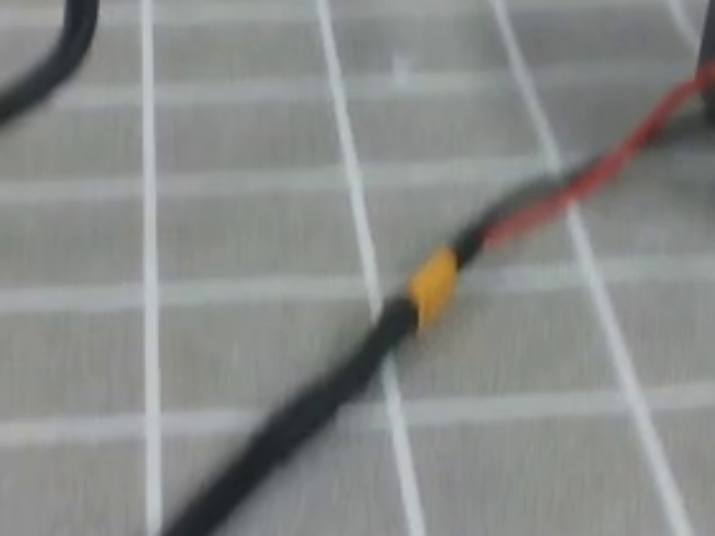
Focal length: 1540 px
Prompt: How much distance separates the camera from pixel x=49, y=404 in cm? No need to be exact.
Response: 31

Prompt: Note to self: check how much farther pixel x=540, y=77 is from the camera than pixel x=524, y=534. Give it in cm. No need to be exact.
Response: 12

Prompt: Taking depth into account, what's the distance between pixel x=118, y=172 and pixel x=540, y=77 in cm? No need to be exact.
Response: 11

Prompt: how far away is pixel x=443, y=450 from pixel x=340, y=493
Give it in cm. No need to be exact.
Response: 2

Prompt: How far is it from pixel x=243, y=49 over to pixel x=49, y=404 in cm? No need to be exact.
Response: 14

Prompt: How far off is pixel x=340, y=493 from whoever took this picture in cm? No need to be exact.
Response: 29

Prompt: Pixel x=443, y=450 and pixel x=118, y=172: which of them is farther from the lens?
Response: pixel x=118, y=172

